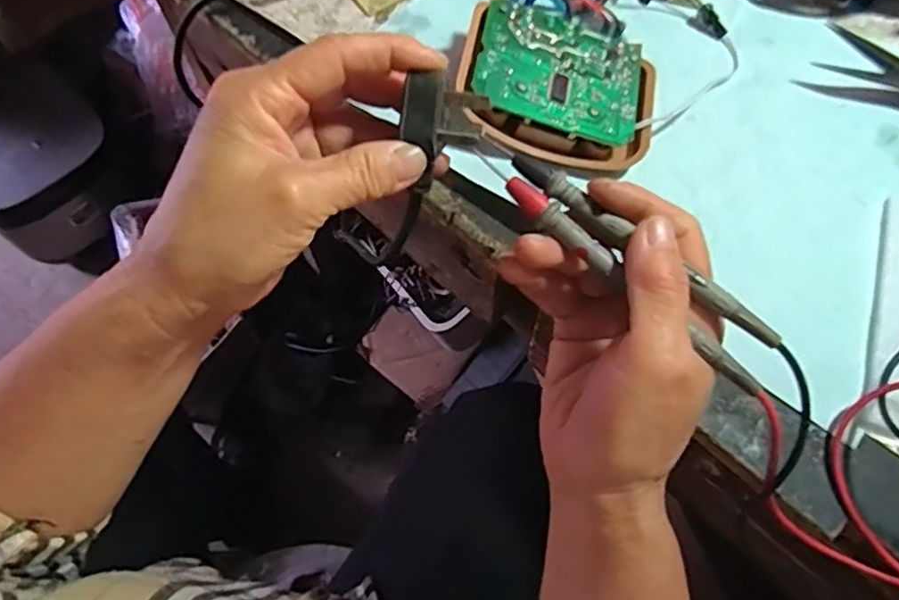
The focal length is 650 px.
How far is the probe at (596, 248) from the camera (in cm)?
26.2
